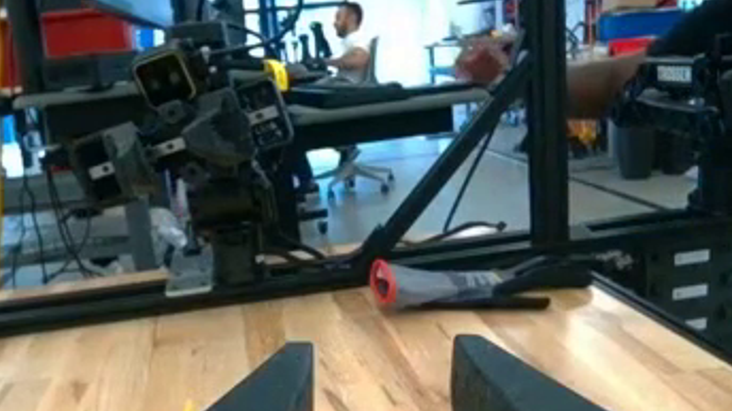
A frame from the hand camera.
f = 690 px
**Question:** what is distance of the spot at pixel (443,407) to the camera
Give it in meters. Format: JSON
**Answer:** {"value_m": 0.503}

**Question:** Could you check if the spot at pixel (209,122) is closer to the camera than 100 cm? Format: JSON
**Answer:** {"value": true}

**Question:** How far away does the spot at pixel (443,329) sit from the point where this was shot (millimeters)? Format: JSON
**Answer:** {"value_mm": 640}

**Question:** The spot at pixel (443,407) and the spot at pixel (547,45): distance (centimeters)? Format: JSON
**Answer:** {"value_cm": 43.6}

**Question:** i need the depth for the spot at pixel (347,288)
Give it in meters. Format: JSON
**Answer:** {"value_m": 0.773}

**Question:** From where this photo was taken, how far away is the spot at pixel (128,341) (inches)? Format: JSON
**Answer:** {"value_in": 26.2}

